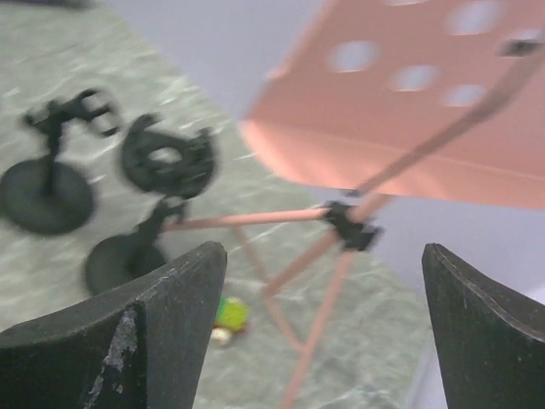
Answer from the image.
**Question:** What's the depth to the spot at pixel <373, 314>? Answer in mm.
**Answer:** 761 millimetres

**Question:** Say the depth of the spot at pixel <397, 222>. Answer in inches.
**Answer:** 30.5 inches

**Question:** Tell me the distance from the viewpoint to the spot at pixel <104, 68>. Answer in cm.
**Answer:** 77.9 centimetres

